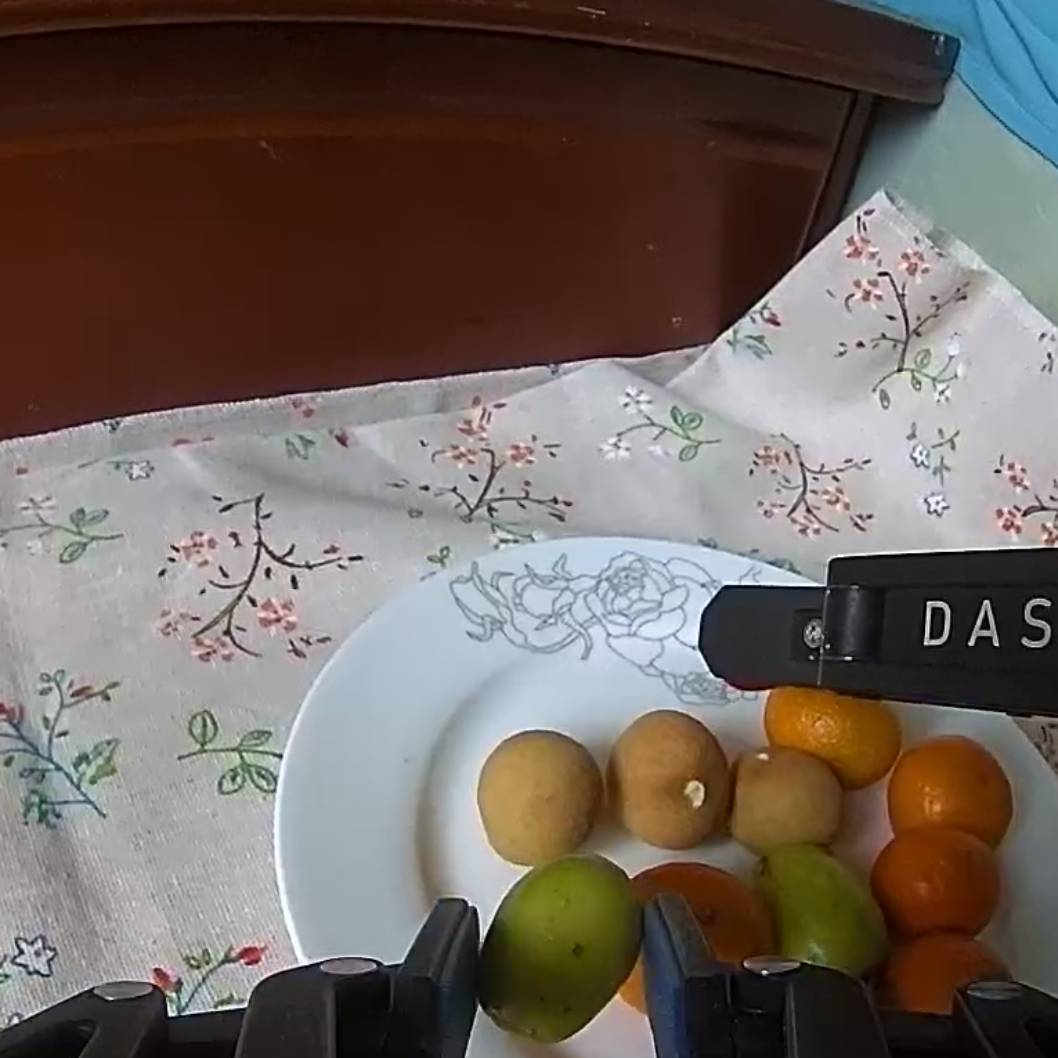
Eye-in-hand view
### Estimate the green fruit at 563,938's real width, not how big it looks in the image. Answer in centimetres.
approximately 2.1 centimetres

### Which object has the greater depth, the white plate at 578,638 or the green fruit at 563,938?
the white plate

